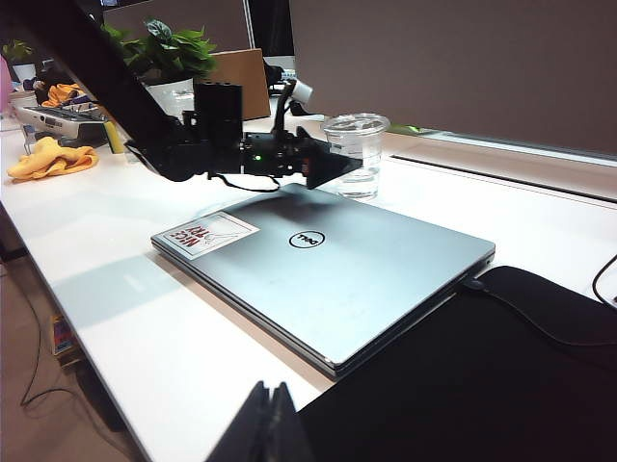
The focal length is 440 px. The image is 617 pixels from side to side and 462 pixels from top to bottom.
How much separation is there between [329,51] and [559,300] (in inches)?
30.83

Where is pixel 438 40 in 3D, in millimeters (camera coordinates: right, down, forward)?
(215, -327, 763)

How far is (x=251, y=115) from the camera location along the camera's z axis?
1.184m

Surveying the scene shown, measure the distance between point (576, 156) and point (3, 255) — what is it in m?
2.387

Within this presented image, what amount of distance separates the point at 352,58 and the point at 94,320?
74.4 centimetres

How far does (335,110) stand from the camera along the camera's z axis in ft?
3.419

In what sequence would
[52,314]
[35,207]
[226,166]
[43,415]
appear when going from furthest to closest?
[52,314], [43,415], [35,207], [226,166]

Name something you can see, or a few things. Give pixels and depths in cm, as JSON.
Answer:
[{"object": "closed laptop", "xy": [329, 279], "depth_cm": 40.7}, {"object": "coffee cup", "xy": [355, 153], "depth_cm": 57.8}]

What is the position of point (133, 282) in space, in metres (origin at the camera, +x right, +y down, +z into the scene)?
(-0.195, 0.057, 0.474)

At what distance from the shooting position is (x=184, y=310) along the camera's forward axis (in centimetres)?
41.8

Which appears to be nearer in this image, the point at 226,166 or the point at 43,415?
the point at 226,166

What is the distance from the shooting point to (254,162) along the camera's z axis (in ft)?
1.815

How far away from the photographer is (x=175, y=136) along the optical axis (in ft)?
1.671

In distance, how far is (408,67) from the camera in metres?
0.833

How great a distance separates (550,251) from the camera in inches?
17.72

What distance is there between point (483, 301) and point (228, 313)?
0.228 metres

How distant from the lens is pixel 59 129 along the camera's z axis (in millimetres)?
1059

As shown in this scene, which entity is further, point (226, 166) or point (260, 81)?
point (260, 81)
